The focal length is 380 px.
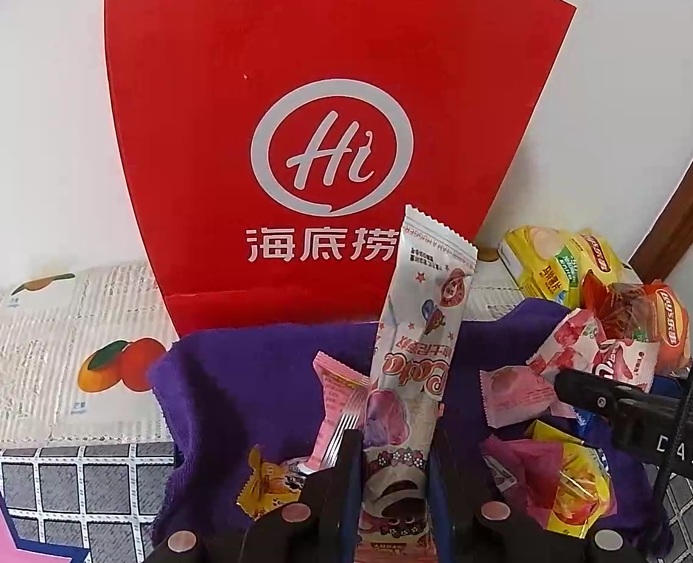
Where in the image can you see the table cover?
[64, 490]

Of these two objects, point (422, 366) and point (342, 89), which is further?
point (342, 89)

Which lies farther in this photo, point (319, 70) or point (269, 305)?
point (269, 305)

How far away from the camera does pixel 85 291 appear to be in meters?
0.300

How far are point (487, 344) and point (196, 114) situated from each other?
0.257 metres

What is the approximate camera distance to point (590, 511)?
15.4 cm

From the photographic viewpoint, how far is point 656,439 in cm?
8.6

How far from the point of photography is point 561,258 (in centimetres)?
33.2

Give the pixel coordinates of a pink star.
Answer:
[4,562]

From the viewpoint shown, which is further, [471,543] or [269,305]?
[269,305]

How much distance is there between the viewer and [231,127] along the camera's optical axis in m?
0.167

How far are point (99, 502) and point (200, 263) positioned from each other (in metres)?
0.173

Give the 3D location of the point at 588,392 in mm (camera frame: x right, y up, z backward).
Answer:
(117, -50, -148)

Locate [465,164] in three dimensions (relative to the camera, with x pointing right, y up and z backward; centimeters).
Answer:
(6.8, 7.1, -20.6)

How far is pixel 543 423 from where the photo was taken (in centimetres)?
21.8

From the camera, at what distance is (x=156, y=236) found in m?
0.206

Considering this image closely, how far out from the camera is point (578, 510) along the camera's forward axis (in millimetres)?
158

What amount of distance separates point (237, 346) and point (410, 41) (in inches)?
8.10

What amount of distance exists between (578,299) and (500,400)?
15.6 cm
